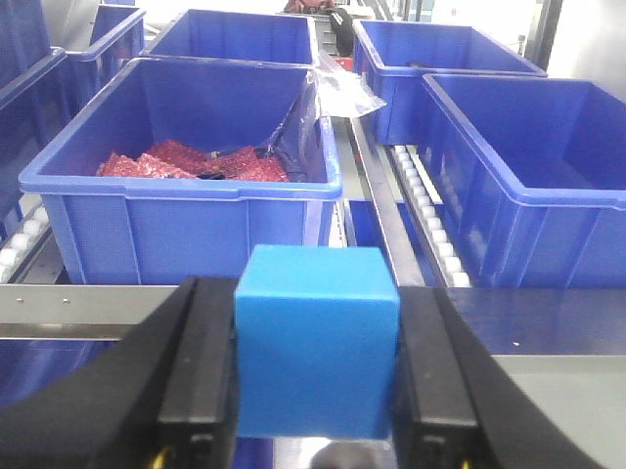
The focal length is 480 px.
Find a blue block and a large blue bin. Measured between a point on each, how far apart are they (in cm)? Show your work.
Blue block: at (316, 308), depth ≈ 9.6 cm
Large blue bin: at (524, 153), depth ≈ 102.1 cm
Gap in the image plane ≈ 48.2 cm
Depth gap = 102.1 - 9.6 = 92.5 cm
Total distance = √(gap in the image plane² + depth gap²) = √(48.2² + 92.5²) = 104.3 cm
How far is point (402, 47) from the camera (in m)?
1.369
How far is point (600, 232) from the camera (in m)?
0.591
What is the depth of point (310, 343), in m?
0.100
